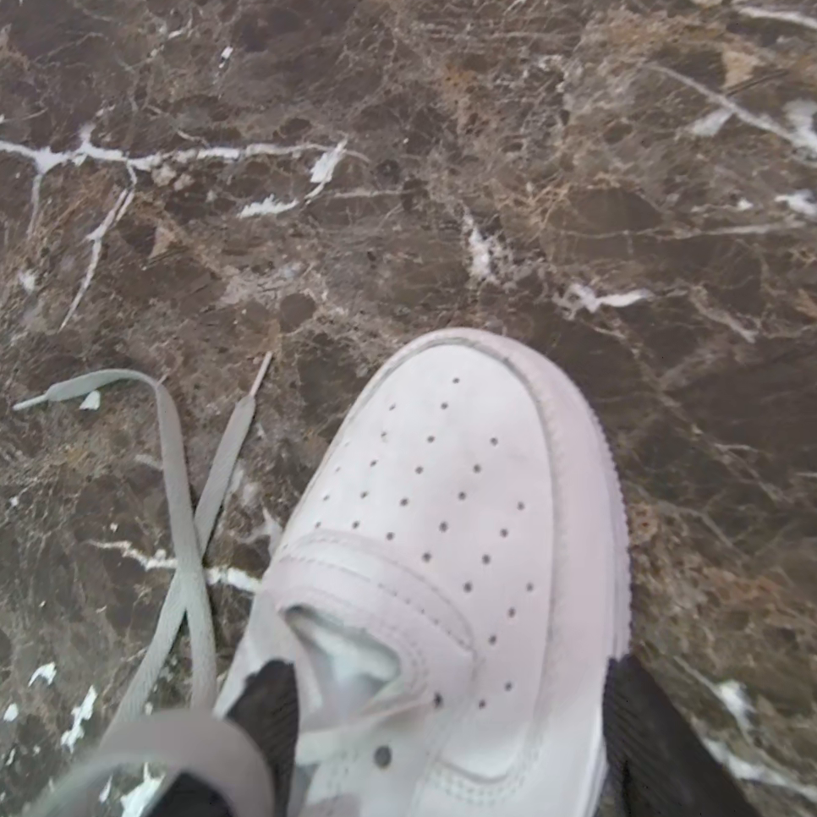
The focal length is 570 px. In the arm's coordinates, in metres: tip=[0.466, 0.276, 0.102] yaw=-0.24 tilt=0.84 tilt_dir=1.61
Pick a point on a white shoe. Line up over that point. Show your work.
White shoe: at (443, 611)
Where the gripper would land: (489, 661)
Error right in the image ≈ -0.008 m
Error up in the image ≈ 0.009 m
Image right, in the arm's axes = (cos(yaw), sin(yaw)) = (cos(-0.24), sin(-0.24)) = (0.971, -0.238)
Image up, in the arm's axes = (-sin(yaw), cos(yaw)) = (0.238, 0.971)
Move = error right × image right + error up × image up = -0.008 × (0.971, -0.238) + 0.009 × (0.238, 0.971) = (-0.006, 0.011) m
Target = tip + move = (0.466, 0.276) + (-0.006, 0.011) = (0.460, 0.287) m
Length of the move = √((-0.006)² + 0.011²) = 0.013 m
Lined up already (within 0.02 m)? 0.013 < 0.02, so yes
